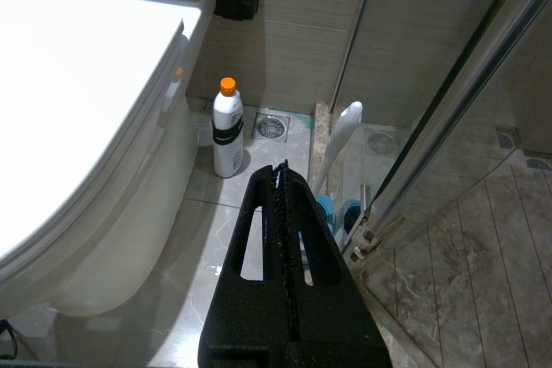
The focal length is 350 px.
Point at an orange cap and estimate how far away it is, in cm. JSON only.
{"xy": [227, 84], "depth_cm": 66.4}
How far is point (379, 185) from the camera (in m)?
0.41
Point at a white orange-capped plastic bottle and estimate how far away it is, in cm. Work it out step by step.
Location: (227, 115)
Endpoints: (212, 127), (242, 127)
Size in the image = 242 − 212 = 30 px
Physical size ≈ 6.2 cm
Depth = focal length × physical size / size in the image = 350 × 6.2 / 30 = 72.3 cm
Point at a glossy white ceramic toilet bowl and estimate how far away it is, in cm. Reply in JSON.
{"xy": [47, 136], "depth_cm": 37.4}
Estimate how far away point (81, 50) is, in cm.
45.3
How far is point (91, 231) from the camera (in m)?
0.40
